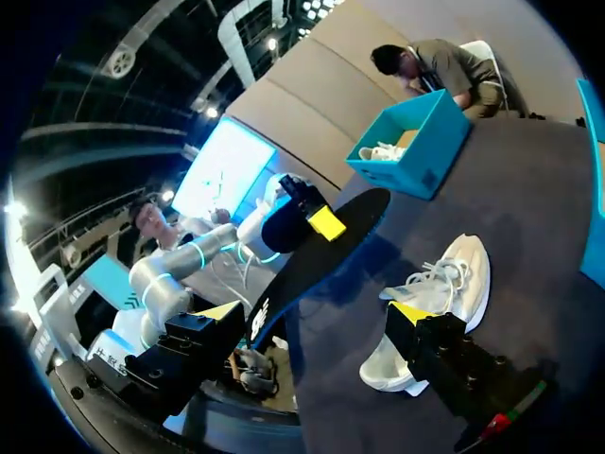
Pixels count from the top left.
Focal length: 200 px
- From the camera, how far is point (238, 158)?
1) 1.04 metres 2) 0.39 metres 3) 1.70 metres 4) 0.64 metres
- 3) 1.70 metres
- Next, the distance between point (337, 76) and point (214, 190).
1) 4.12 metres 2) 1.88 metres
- 2) 1.88 metres
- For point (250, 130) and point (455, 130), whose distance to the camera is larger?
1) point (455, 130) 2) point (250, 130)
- 2) point (250, 130)
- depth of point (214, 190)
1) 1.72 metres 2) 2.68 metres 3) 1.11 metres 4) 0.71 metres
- 1) 1.72 metres
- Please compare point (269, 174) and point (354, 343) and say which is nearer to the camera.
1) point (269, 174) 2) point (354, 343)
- 2) point (354, 343)
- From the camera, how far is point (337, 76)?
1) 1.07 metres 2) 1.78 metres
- 2) 1.78 metres
